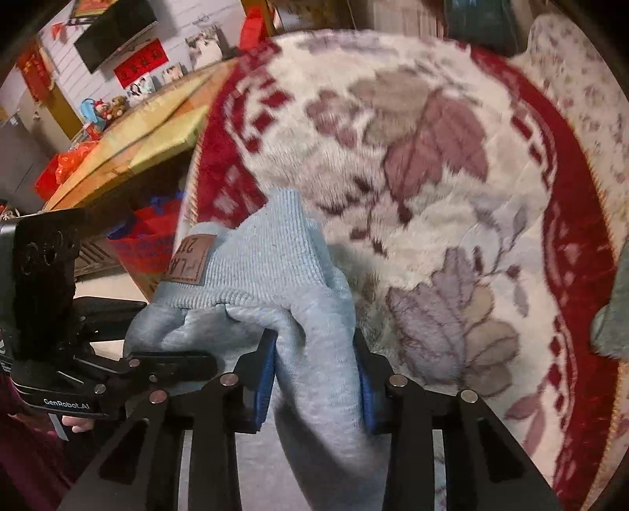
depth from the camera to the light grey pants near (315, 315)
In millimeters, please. The z-distance from the camera to the light grey pants near (315, 315) is 105 millimeters.
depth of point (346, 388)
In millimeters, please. The z-distance from the camera to point (346, 388) is 84 millimeters.
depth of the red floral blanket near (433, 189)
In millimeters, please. The z-distance from the camera to the red floral blanket near (433, 189) is 184 millimeters.
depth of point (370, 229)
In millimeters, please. The z-distance from the camera to point (370, 229) is 209 millimeters.
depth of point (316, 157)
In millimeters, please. The z-distance from the camera to point (316, 157) is 193 millimeters.
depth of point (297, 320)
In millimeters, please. The z-distance from the camera to point (297, 320) is 110 millimeters.
